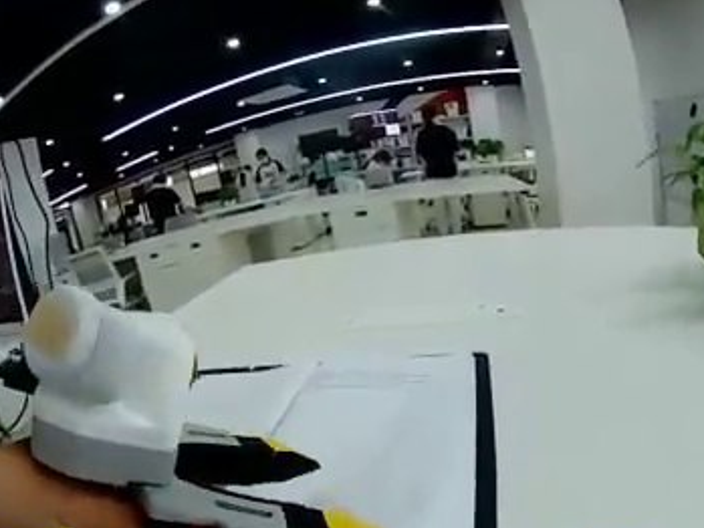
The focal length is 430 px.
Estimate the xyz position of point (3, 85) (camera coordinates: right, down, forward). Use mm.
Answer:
(-3099, -1940, 2740)

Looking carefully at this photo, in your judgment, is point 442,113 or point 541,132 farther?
point 442,113

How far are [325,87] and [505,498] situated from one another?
21.601 ft

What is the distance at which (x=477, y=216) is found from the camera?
481.2 cm

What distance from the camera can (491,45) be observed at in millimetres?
5788

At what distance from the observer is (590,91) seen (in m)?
2.29

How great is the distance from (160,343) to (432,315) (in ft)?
1.64

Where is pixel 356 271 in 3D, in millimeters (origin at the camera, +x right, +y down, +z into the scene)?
(9, 15, 956)

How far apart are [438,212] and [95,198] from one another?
4819mm

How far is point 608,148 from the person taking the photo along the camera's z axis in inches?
93.15

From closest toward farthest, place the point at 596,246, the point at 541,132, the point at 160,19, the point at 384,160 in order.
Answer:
the point at 596,246, the point at 541,132, the point at 160,19, the point at 384,160

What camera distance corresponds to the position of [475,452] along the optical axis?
30.3cm

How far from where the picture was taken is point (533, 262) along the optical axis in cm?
79.5

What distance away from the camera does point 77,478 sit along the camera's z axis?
0.13m

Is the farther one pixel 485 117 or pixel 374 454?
pixel 485 117

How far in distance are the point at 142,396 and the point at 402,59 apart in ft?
22.09

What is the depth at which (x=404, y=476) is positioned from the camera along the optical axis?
0.28 metres

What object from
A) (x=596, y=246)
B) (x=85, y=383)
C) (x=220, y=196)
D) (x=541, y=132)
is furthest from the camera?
(x=220, y=196)

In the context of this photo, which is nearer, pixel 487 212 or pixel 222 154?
pixel 487 212

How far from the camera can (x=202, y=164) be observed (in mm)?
6018

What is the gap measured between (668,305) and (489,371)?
34.2cm

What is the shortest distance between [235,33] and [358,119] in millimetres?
1832

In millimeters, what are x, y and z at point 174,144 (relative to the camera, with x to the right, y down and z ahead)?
(-2611, -1945, 5953)
